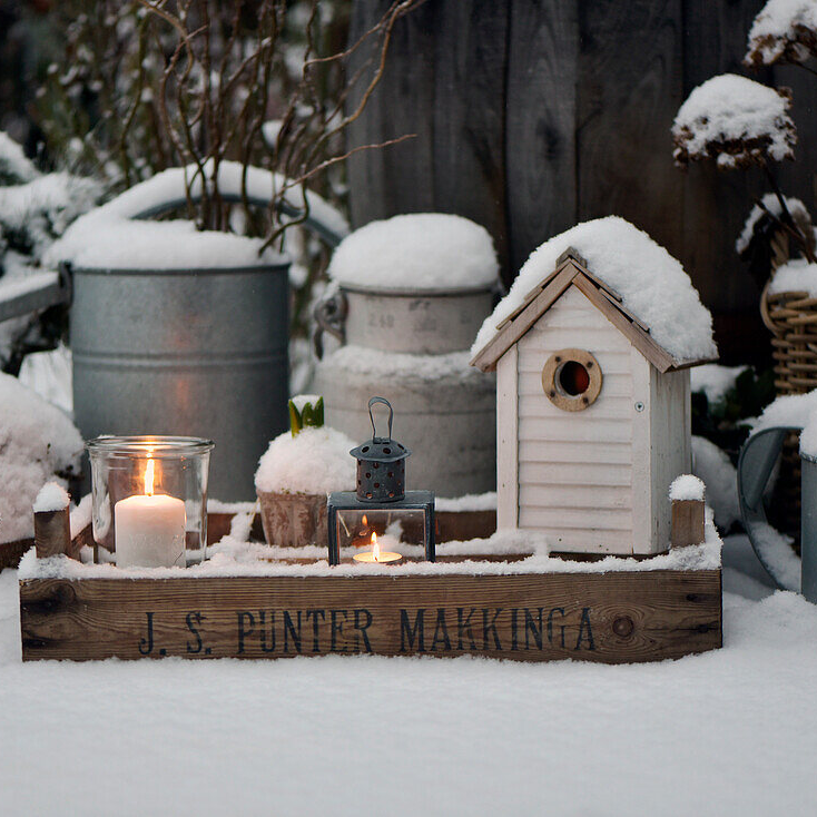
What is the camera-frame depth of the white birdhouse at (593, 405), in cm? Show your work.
Opposite edges: (599, 218), (599, 554)
Physical size across the view ~ 29.4 cm
Size in pixels = 554 - 218 = 336 px
Focal length ~ 2470 px
Depth = focal length * physical size / size in pixels = 2470 * 29.4 / 336 = 216.1 cm
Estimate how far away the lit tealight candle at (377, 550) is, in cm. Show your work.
Opposite edges: (352, 556), (402, 556)
Physical size across the view ~ 4.3 cm
Size in pixels = 402 - 352 = 50 px
Depth = focal length * physical size / size in pixels = 2470 * 4.3 / 50 = 212.4 cm
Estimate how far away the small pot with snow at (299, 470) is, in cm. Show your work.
Opposite edges: (324, 402), (263, 529)
Physical size across the view ~ 12.8 cm
Size in pixels = sqrt((324 - 263)**2 + (529 - 402)**2) = 141 px
Depth = focal length * physical size / size in pixels = 2470 * 12.8 / 141 = 224.2 cm
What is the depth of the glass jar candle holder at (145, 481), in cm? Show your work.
Opposite edges: (150, 435), (150, 566)
Physical size across the view ~ 11.8 cm
Size in pixels = 566 - 435 = 131 px
Depth = focal length * physical size / size in pixels = 2470 * 11.8 / 131 = 222.5 cm
